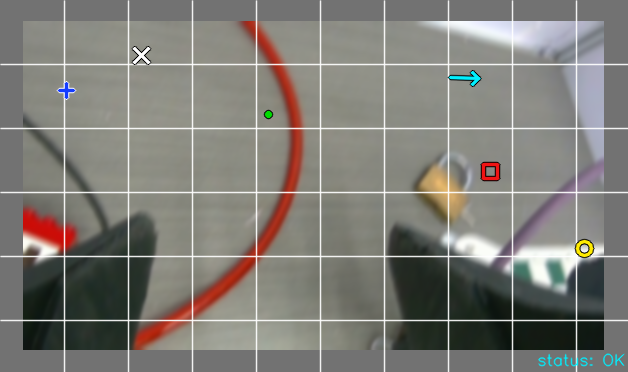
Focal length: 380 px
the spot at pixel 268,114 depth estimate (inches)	17.6
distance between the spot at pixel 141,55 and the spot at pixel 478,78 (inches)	21.2
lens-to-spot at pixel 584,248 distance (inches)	25.3
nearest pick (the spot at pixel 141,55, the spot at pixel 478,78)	spot at pixel 141,55
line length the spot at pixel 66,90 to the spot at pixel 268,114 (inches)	8.3
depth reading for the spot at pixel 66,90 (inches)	13.7
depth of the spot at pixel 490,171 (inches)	23.6
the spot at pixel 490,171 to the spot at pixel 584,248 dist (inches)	8.2
